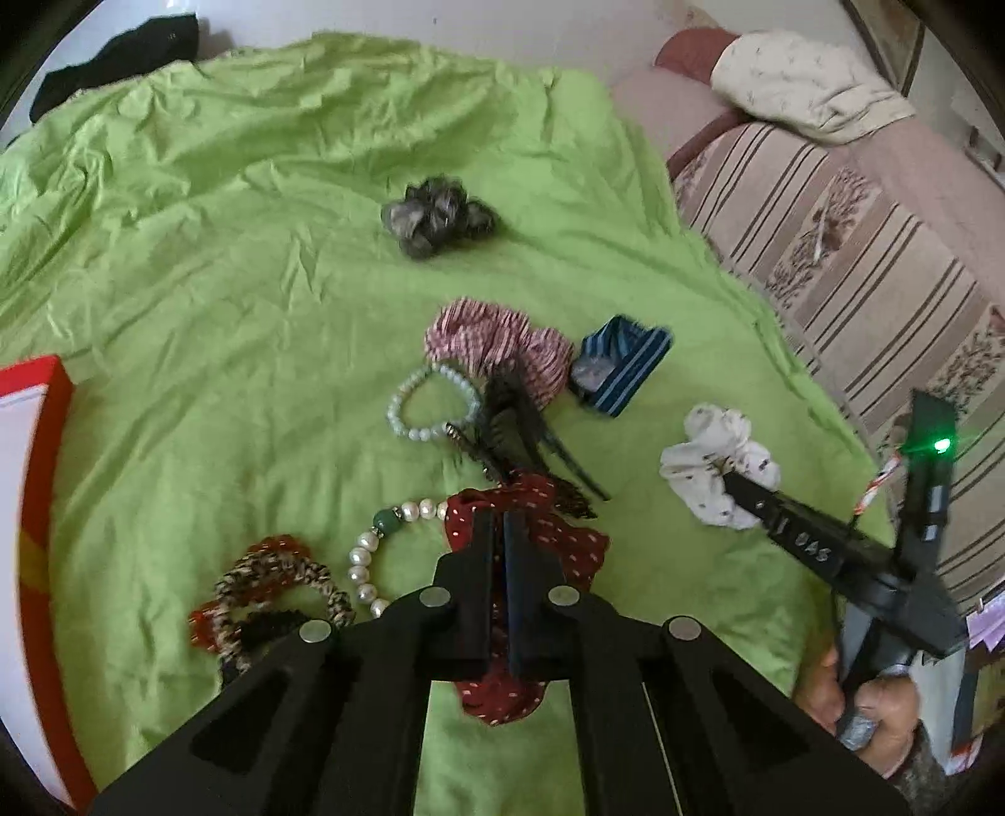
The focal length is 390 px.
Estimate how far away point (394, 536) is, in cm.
16.5
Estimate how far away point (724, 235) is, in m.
0.45
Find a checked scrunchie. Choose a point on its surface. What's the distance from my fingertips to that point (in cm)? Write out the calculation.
Where the fingertips would meet: pixel (498, 521), depth ~ 13.1 cm
Checked scrunchie: pixel (497, 346), depth ~ 22.5 cm
Forward = object depth - fingertip depth = 22.5 - 13.1 = 9.4 cm
Right of the fingertips ~ -0.1 cm
Down from the fingertips ~ -7.8 cm
Straight-line distance = sqrt(forward**2 + right**2 + down**2) = sqrt(9.4**2 + (-0.1)**2 + (-7.8)**2) = 12.2 cm
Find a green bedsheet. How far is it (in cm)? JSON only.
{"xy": [220, 283], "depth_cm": 21.6}
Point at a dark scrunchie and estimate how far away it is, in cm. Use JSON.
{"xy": [434, 217], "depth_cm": 29.3}
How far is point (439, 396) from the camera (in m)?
0.22
